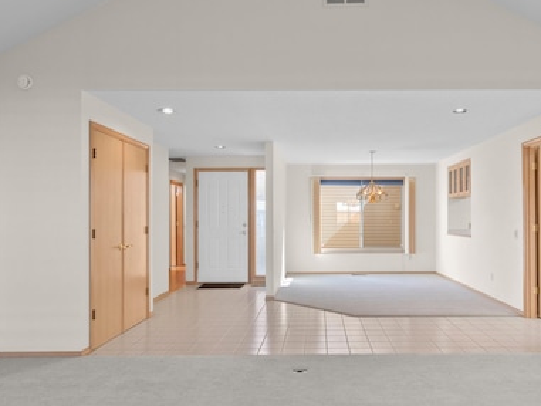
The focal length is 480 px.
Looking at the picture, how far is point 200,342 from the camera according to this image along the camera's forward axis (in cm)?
463

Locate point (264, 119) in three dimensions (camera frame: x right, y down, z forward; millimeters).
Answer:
(-46, -939, 5597)

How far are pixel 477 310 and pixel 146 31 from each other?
4803mm

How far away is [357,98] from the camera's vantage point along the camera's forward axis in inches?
177

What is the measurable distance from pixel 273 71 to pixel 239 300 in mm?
3852

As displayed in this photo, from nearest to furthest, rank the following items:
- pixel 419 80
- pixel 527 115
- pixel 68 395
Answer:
pixel 68 395, pixel 419 80, pixel 527 115

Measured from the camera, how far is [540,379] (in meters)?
3.21

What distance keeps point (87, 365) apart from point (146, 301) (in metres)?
1.90

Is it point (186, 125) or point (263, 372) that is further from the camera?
point (186, 125)

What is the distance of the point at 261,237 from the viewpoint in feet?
30.3

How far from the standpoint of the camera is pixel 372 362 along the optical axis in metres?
3.77

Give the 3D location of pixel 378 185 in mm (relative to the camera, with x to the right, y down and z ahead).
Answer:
(2275, -368, 9921)

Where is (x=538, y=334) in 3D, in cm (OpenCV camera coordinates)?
(272, 133, 454)

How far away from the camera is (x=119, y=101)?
4781 mm

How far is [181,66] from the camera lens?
14.2 feet

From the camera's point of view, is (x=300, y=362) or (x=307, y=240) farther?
(x=307, y=240)

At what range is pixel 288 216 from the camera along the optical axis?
10043mm

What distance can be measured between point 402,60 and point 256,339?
2.92 metres

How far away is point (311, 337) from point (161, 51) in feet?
9.75

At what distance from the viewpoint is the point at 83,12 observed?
4419 mm

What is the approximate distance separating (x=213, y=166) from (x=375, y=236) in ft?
12.1

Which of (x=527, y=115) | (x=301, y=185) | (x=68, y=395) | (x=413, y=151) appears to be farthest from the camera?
(x=301, y=185)

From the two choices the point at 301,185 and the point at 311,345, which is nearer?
the point at 311,345
